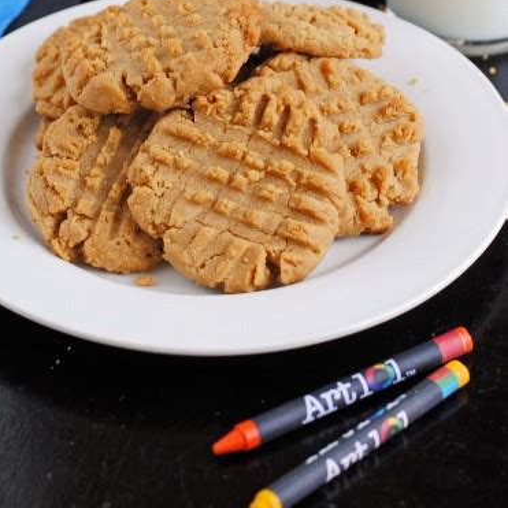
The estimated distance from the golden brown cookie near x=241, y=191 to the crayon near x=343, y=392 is 7.1 cm.
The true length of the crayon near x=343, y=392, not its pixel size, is 8.3 cm.
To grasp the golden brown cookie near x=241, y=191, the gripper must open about 6.7 cm.
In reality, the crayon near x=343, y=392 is 0.8 cm wide.
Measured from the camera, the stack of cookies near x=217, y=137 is 62.8 cm away.
